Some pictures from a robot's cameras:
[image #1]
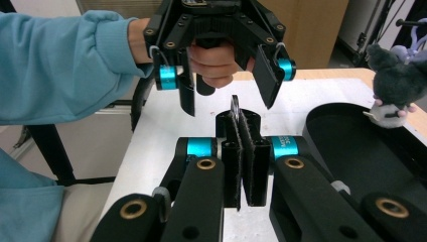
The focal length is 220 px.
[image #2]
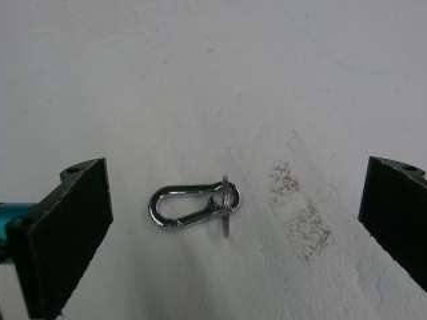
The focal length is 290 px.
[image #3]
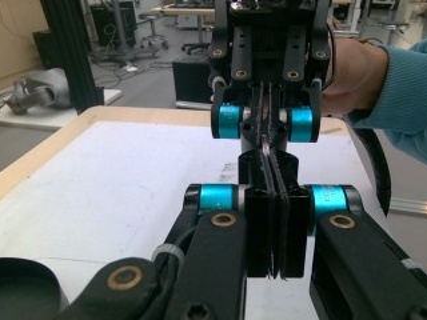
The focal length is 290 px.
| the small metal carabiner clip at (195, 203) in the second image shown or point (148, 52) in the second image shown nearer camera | The small metal carabiner clip at (195, 203) in the second image shown |
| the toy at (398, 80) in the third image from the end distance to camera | 0.293 metres |
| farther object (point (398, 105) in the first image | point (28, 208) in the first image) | Point (28, 208) in the first image |
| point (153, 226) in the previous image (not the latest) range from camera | 0.150 metres |
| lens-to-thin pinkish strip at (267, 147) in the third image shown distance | 0.095 metres |
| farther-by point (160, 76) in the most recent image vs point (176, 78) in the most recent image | 0.796 metres |
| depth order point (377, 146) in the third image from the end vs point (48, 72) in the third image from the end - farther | Point (377, 146) in the third image from the end |
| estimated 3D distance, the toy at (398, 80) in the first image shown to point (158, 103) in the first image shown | 0.412 metres |
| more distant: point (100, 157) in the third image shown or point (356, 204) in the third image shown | Point (100, 157) in the third image shown |
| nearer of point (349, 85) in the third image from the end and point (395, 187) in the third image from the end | Point (395, 187) in the third image from the end |
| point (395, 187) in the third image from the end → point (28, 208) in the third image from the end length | 0.583 metres |
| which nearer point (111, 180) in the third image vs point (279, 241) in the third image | Point (279, 241) in the third image |
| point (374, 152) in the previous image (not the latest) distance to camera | 0.179 metres |
